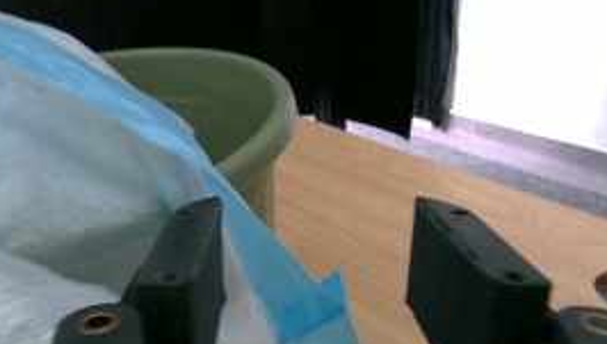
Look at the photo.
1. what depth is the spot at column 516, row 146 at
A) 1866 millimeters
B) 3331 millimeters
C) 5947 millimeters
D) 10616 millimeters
A) 1866 millimeters
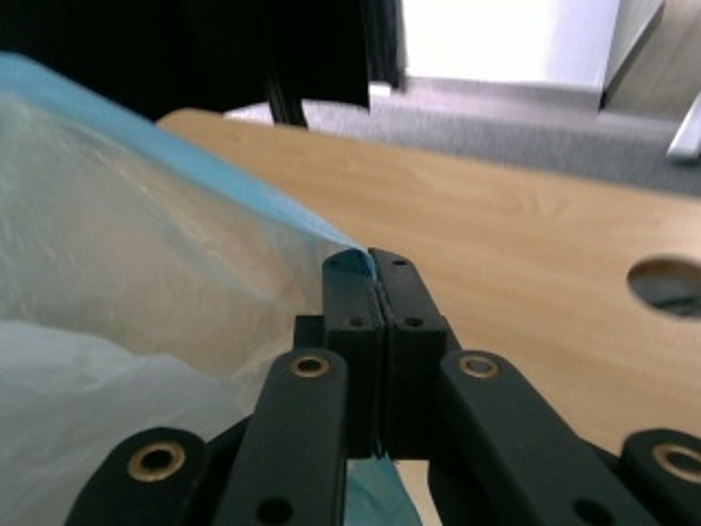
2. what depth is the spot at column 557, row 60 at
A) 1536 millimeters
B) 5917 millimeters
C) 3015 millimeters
A) 1536 millimeters
